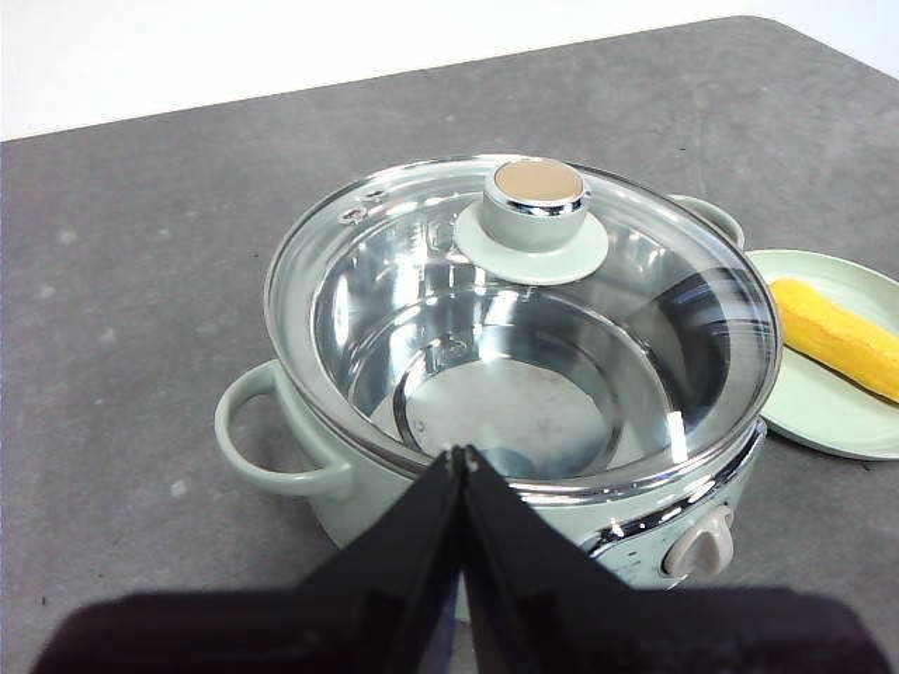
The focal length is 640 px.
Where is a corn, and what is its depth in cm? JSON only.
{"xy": [822, 330], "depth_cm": 44.4}
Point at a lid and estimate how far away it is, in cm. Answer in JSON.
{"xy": [600, 385], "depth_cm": 40.1}
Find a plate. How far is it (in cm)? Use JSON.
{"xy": [816, 407], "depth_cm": 43.6}
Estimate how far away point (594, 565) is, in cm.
8.5
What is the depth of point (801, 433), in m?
0.412
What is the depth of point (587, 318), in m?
0.398
